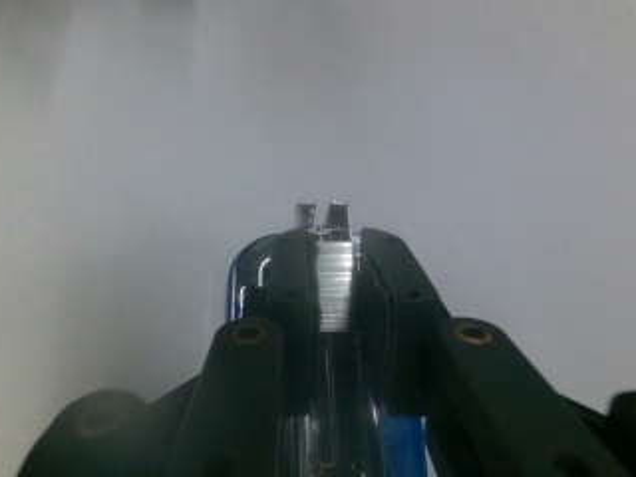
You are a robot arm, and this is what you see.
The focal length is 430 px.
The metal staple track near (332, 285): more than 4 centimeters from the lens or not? yes
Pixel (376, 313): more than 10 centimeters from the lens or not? no
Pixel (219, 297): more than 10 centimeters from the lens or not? yes
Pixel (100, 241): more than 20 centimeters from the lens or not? no
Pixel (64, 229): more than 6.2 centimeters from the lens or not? yes
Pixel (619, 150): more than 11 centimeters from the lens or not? yes
